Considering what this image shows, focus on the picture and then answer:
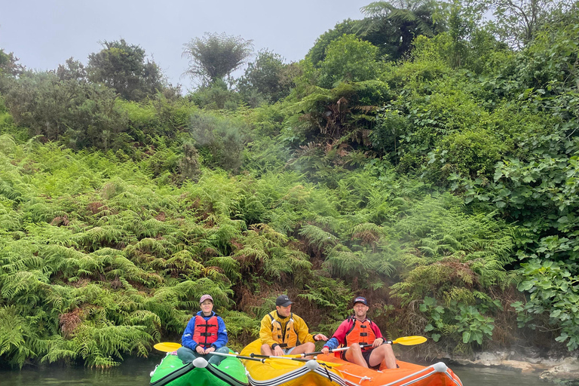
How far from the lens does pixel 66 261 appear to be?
8062 mm

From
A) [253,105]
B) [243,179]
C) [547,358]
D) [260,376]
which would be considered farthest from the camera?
[253,105]

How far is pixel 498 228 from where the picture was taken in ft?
32.8

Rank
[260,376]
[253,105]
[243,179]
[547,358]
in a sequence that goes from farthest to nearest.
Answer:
[253,105]
[243,179]
[547,358]
[260,376]

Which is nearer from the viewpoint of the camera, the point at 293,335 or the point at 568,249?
the point at 293,335

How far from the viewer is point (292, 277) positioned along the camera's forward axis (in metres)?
10.1

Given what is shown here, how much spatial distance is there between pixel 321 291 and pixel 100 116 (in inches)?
385

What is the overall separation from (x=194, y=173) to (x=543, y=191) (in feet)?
31.2

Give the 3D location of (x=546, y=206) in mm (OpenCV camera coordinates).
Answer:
(6023, 310, 10102)

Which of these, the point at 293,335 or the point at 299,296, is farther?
the point at 299,296

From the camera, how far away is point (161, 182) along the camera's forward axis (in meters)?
13.1

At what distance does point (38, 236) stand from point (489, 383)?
872 cm

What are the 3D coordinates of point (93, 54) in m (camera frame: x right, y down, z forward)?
(-8.67, -6.10, 19.00)

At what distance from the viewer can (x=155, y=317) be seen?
7785 mm

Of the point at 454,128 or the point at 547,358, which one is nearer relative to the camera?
the point at 547,358

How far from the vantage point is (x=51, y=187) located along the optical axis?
10.8m

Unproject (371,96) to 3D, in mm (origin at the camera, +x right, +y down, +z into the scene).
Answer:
(2799, -3315, 14734)

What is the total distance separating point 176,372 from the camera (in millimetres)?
5254

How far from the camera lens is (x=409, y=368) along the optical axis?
5645mm

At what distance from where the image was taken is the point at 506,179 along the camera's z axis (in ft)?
35.6

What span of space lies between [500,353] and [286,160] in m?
8.61

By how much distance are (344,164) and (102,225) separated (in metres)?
7.43

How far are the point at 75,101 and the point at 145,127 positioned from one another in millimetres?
2460
